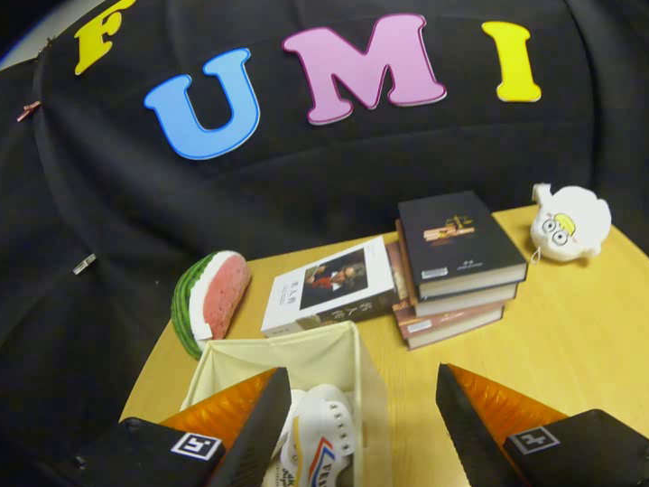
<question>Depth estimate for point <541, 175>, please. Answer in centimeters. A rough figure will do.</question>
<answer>Around 70 centimeters</answer>
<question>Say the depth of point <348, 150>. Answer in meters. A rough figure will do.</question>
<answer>Around 0.71 meters</answer>
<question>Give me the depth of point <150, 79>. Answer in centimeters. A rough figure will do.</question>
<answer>Around 60 centimeters</answer>
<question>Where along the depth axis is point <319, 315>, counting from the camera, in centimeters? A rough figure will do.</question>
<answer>Around 48 centimeters</answer>
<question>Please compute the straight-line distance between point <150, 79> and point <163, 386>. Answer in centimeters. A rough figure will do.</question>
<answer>Around 90 centimeters</answer>
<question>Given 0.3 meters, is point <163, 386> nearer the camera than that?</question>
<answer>No</answer>
